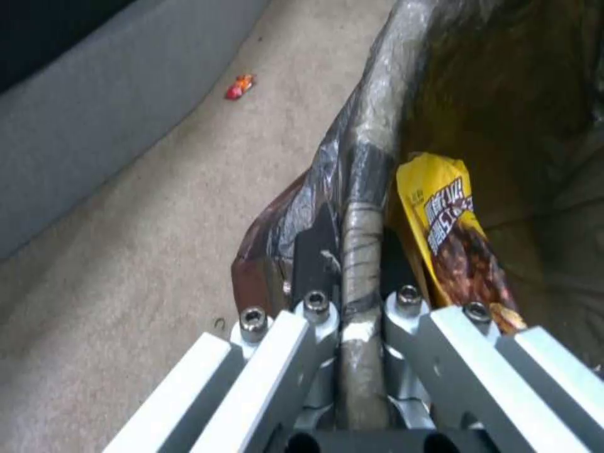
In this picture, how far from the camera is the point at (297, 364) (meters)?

0.079 m

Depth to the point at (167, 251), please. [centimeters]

49.4 cm

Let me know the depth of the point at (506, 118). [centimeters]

21.0 cm

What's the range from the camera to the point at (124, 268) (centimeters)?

47.2 cm

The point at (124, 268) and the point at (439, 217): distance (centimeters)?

45.7 cm

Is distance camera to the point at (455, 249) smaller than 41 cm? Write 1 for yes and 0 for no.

1

